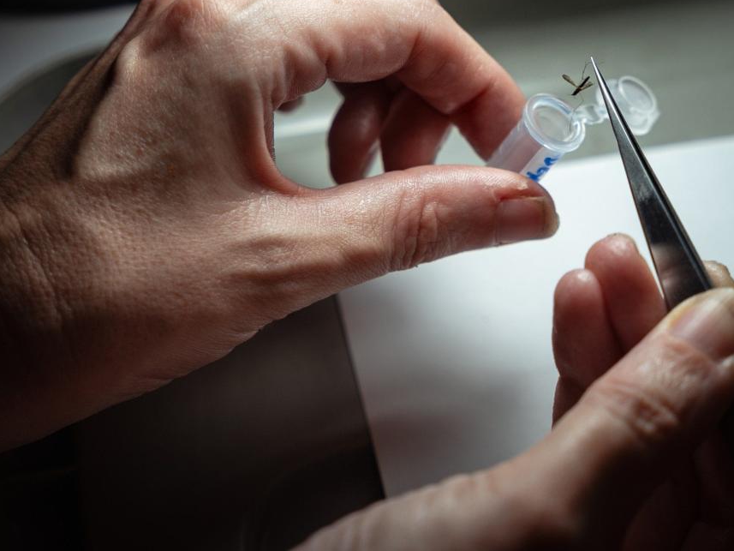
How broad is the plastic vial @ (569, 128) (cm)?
1.2 cm
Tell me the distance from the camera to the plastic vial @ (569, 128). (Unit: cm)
18.9 cm
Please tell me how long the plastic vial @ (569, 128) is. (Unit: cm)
3.7 cm
